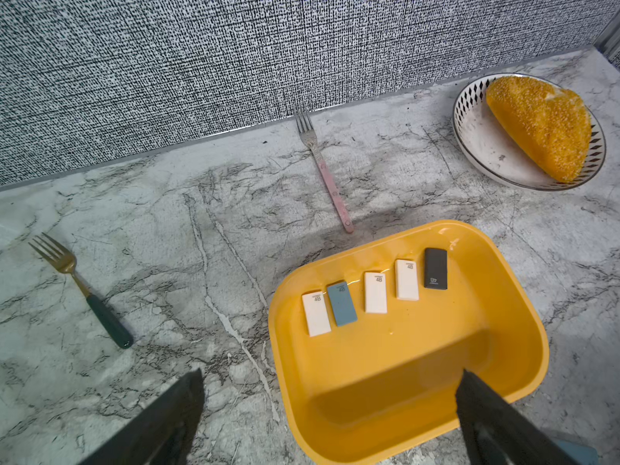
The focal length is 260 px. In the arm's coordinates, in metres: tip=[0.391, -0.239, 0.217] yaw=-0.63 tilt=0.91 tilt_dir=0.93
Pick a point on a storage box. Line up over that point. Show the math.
Storage box: at (407, 355)
Spot straight below the gripper: (321, 374)
Gap right in the picture ≈ 0.094 m
Gap up in the picture ≈ 0.018 m
Picture right, in the arm's axes = (cos(yaw), sin(yaw)) = (cos(-0.63), sin(-0.63)) = (0.808, -0.589)
Picture up, in the arm's axes = (-sin(yaw), cos(yaw)) = (0.589, 0.808)
Move = gap right × picture right + gap up × picture up = 0.094 × (0.808, -0.589) + 0.018 × (0.589, 0.808) = (0.087, -0.041) m
Goal = tip + move = (0.391, -0.239) + (0.087, -0.041) = (0.478, -0.280) m
Distance to move = √(0.087² + (-0.041)²) = 0.096 m
Lined up to begin with (within 0.02 m)? 0.096 ≥ 0.02, so no
